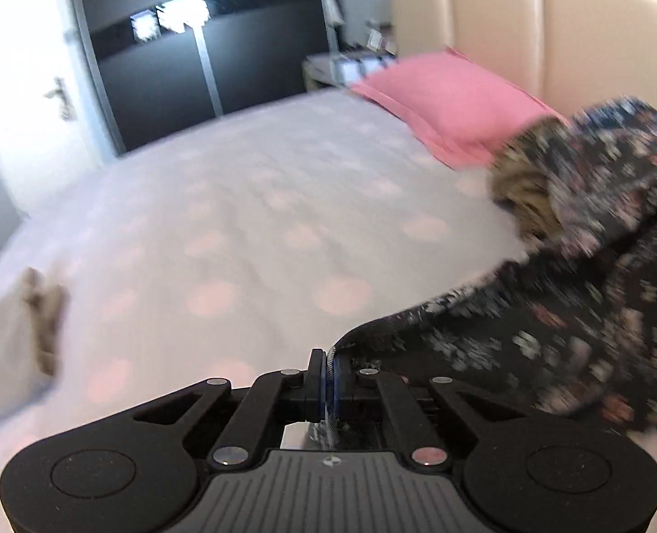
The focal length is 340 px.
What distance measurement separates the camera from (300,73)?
2101 millimetres

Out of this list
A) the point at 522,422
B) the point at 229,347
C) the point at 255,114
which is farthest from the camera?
the point at 255,114

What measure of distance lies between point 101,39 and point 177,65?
60.8 cm

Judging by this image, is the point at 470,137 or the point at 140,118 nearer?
the point at 470,137

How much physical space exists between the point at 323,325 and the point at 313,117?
0.88m

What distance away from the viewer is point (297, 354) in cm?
35.4

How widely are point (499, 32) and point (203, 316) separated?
1212mm

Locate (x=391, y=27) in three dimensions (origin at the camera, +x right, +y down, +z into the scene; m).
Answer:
(0.334, -1.287, 1.455)

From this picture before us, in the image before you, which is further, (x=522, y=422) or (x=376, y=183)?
(x=376, y=183)

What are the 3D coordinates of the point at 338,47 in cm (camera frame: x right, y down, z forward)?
(7.0, -159.7, 207.5)

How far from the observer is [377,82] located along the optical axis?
1.04 metres

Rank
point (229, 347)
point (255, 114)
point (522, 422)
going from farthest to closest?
point (255, 114)
point (229, 347)
point (522, 422)

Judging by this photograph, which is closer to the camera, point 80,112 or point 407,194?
point 407,194

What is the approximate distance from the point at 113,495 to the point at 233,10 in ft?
8.03

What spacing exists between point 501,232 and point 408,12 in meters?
1.34

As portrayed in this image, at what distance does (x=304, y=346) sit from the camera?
0.36 metres

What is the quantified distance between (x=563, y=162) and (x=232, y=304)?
0.49 metres

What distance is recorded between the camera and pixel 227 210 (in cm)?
64.2

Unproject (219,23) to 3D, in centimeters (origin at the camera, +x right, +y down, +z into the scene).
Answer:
(-71.7, -159.3, 169.5)

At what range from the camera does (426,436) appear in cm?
6.4

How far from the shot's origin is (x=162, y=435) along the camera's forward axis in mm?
61

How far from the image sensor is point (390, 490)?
49mm

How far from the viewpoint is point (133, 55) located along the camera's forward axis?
160.3 centimetres
